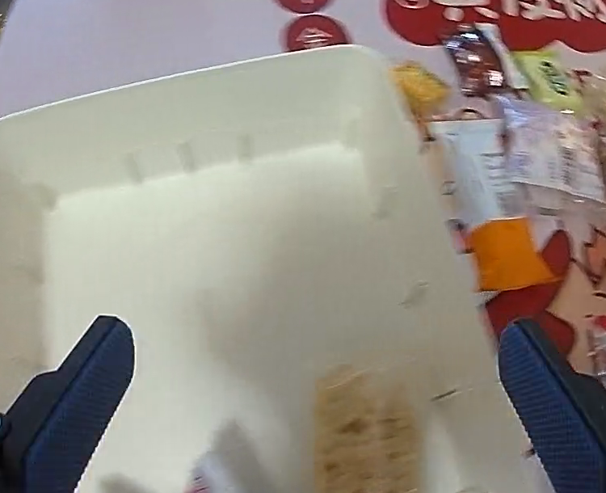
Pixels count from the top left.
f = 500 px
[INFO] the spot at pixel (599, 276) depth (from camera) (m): 0.293
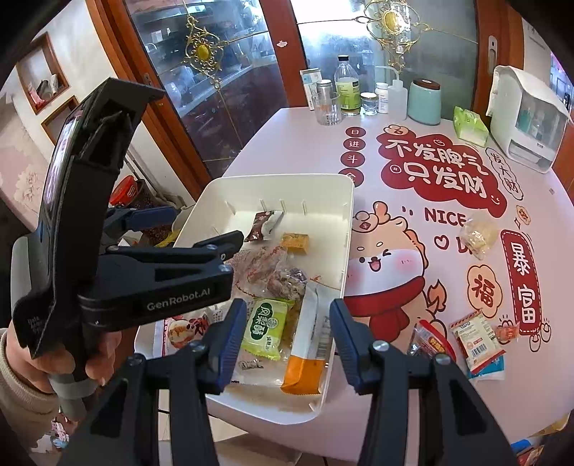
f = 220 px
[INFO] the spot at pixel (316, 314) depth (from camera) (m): 0.222
